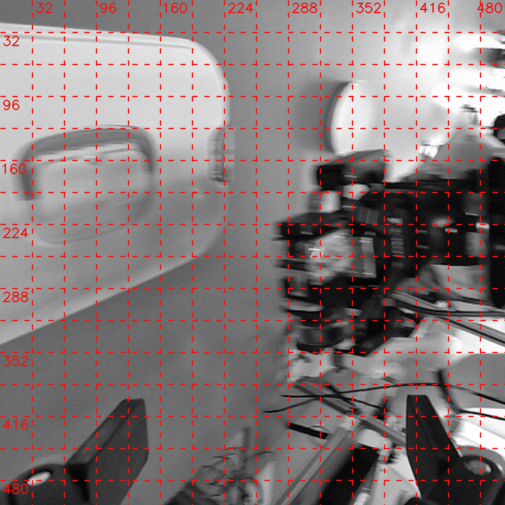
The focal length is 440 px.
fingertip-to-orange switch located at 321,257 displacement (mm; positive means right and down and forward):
19, -39, 125
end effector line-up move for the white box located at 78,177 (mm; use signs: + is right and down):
-179, -95
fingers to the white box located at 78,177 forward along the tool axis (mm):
205
